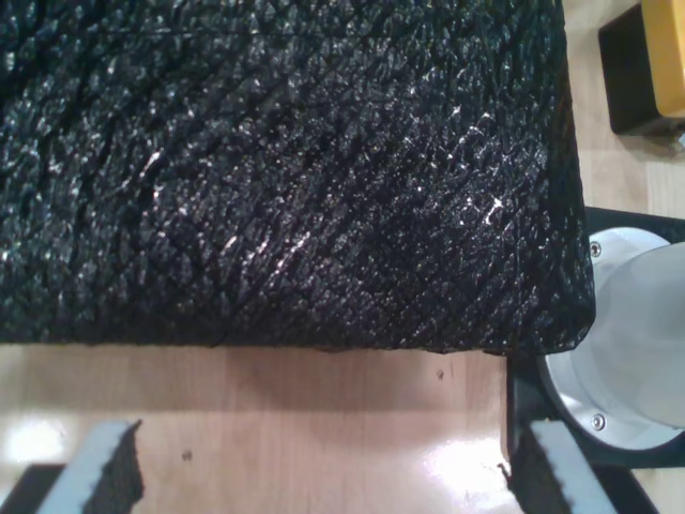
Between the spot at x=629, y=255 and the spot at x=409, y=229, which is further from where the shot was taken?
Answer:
The spot at x=629, y=255 is further away.
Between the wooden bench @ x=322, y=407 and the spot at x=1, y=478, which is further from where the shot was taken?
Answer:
The wooden bench @ x=322, y=407 is further away.
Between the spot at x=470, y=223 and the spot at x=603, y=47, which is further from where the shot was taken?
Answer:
The spot at x=603, y=47 is further away.
